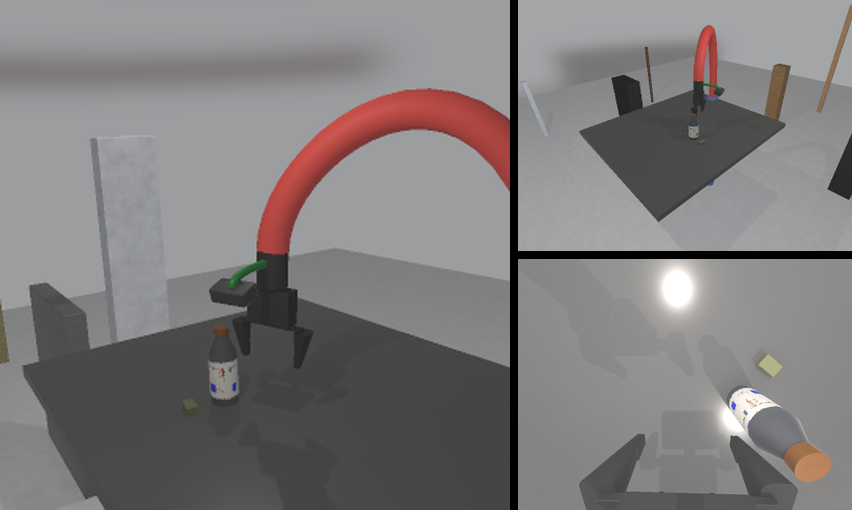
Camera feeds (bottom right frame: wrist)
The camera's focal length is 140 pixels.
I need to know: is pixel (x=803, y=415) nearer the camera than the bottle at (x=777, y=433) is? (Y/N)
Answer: N
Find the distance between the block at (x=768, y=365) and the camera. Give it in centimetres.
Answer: About 23.2 centimetres.
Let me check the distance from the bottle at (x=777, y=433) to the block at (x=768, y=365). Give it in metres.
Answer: Around 0.127 metres, point to point.
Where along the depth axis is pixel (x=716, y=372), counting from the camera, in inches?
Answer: About 9.7 inches.
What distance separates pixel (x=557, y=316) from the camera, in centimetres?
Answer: It's roughly 21.9 centimetres from the lens.
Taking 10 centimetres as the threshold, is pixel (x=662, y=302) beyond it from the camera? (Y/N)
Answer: Y
